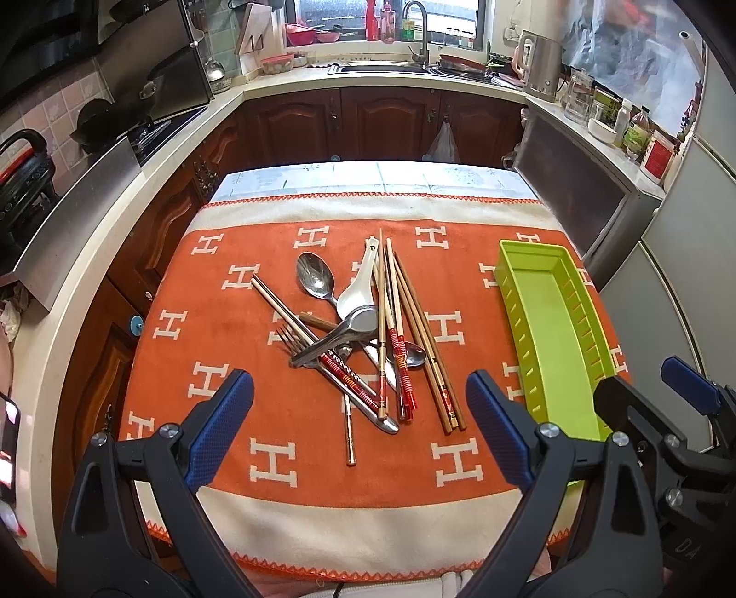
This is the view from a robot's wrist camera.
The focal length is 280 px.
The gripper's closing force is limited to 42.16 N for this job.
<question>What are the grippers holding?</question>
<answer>The grippers aren't holding anything.</answer>
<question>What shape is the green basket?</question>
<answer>A long rectangle.</answer>
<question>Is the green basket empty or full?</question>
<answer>The green basket is empty.</answer>
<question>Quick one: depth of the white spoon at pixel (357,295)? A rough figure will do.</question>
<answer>330 mm</answer>
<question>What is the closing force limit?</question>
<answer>The closing force limit is 42.16 N.</answer>
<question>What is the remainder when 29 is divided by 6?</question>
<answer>It is 5.</answer>
